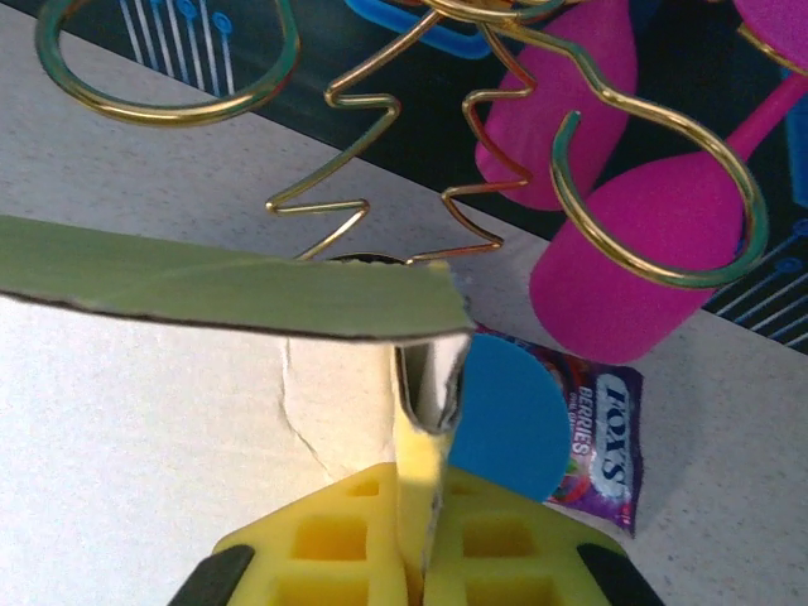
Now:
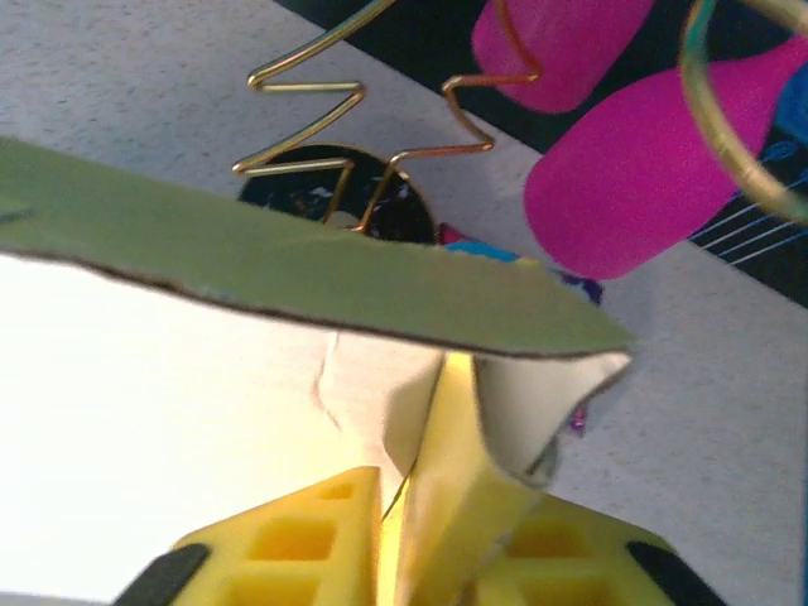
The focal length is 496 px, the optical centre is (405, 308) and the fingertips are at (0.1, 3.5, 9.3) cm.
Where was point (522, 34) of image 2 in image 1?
[506, 146]
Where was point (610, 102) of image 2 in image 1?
[598, 195]
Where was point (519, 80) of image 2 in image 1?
[512, 185]
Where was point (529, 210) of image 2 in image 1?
[536, 299]
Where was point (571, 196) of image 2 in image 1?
[570, 282]
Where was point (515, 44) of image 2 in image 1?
[500, 155]
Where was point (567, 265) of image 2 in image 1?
[578, 350]
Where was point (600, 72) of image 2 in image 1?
[595, 170]
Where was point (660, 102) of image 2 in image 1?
[644, 190]
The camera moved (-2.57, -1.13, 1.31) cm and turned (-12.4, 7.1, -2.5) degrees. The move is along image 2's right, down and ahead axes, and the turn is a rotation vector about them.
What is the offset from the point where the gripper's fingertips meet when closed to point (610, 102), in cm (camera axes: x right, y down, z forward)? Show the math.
Same point in image 1: (598, 195)
Lens distortion: small
With the camera's turn undone = (598, 195) rotated by (12.4, -7.1, 2.5) degrees = (548, 90)
Shift in x = 548 - 610 = -62 px
Pixels from centre = 548 - 405 = 143 px
Depth = (focal length · move right - pixels from centre · move ahead) / shift = (496 · (-2.57) - 143 · 1.31) / (-62) = (-1274.72 - 187.33) / (-62) = -1462.05 / (-62) = 23.6 cm
Right of the camera = (x - centre x) · depth / focal length = (610 - 405) · 23.6 / 496 = 9.8 cm
Down from the camera = (y - centre y) · depth / focal length = (102 - 308) · 23.6 / 496 = -9.8 cm
From the fingertips = (right, down, depth) - fingertips = (9.8, -9.8, 23.6) - (0.1, 3.5, 9.3) = (9.7, -13.3, 14.3) cm
Between the fingers? no
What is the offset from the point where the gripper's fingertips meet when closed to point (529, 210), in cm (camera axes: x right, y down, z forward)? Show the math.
Same point in image 1: (536, 299)
Lens distortion: small
With the camera's turn undone = (536, 299) rotated by (12.4, -7.1, 2.5) degrees = (477, 195)
Shift in x = 477 - 529 = -52 px
Pixels from centre = 477 - 405 = 72 px
Depth = (focal length · move right - pixels from centre · move ahead) / shift = (496 · (-2.57) - 72 · 1.31) / (-52) = (-1274.72 - 94.32) / (-52) = -1369.04 / (-52) = 26.3 cm
Right of the camera = (x - centre x) · depth / focal length = (529 - 405) · 26.3 / 496 = 6.6 cm
Down from the camera = (y - centre y) · depth / focal length = (210 - 308) · 26.3 / 496 = -5.2 cm
From the fingertips = (right, down, depth) - fingertips = (6.6, -5.2, 26.3) - (0.1, 3.5, 9.3) = (6.5, -8.7, 17.0) cm
Between the fingers? no
